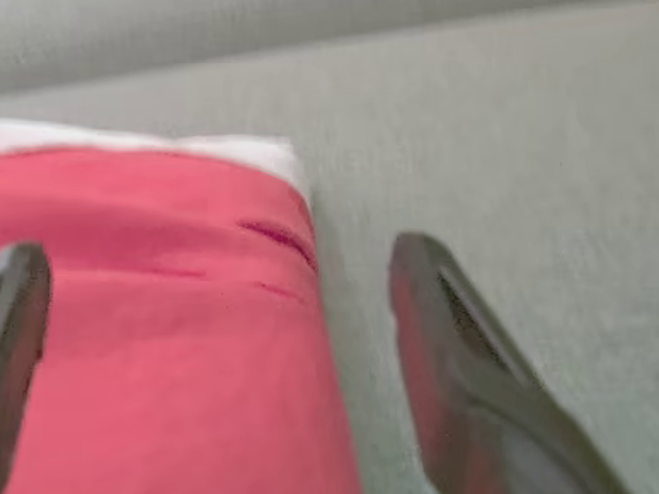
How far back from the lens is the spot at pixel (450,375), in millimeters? Approximately 90 millimeters.
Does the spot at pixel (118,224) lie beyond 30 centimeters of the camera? no
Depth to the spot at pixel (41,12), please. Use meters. Roughly 0.527 meters from the viewpoint.
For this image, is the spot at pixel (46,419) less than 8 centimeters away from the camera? no
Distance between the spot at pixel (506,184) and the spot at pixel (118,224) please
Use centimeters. That's roughly 12.9 centimeters.
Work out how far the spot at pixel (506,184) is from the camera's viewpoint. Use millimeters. Maybe 265 millimeters.
